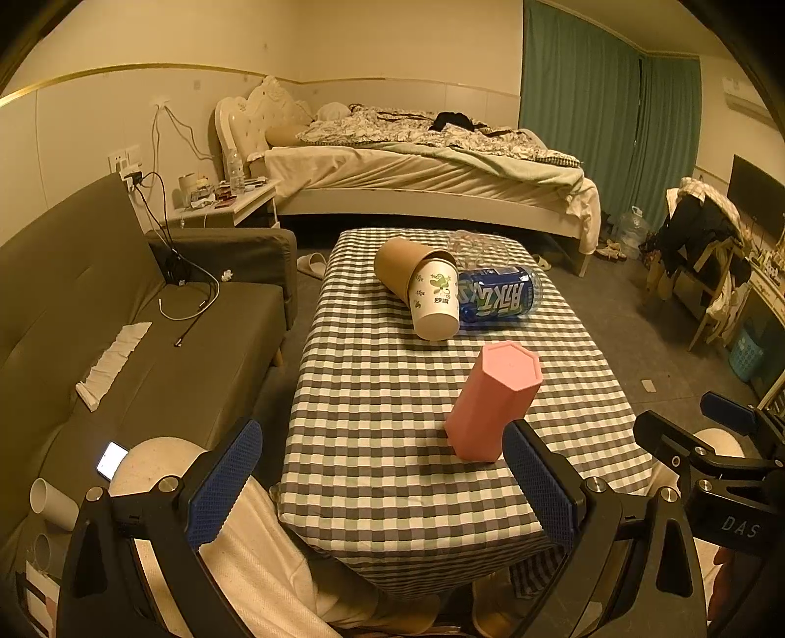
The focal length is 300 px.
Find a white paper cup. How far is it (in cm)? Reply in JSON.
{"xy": [434, 282], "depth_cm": 34.4}
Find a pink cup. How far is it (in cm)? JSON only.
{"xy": [503, 384], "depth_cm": 19.3}
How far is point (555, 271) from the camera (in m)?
1.613
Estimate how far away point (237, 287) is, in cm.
81.7
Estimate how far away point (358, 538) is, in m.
0.192
